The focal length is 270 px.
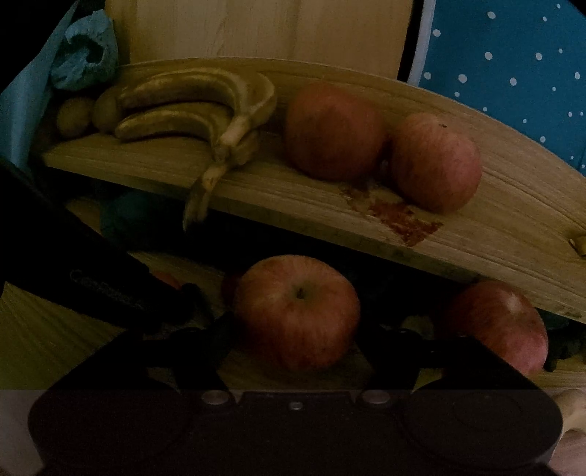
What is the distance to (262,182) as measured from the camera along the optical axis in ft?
0.541

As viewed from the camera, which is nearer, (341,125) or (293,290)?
(293,290)

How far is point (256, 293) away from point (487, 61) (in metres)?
0.234

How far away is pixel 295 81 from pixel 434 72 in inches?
4.48

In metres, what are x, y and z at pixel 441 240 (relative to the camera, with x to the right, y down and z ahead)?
(0.086, -0.007, 0.146)

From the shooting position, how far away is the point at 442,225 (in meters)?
0.156

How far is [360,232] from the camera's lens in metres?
0.143

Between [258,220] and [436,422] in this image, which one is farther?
[258,220]

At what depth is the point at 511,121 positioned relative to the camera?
156 millimetres

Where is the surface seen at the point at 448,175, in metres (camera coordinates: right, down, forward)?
(0.088, -0.044, 0.137)

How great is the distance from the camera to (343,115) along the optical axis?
0.464ft

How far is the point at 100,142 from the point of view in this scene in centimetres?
20.1

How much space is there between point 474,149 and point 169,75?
227mm

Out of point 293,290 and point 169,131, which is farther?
point 169,131

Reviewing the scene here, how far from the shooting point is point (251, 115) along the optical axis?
14.9cm

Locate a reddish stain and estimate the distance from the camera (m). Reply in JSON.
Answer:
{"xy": [399, 216], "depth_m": 0.156}

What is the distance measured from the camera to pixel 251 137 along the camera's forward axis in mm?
159

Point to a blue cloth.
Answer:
(84, 55)

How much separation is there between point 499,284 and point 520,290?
0.027m
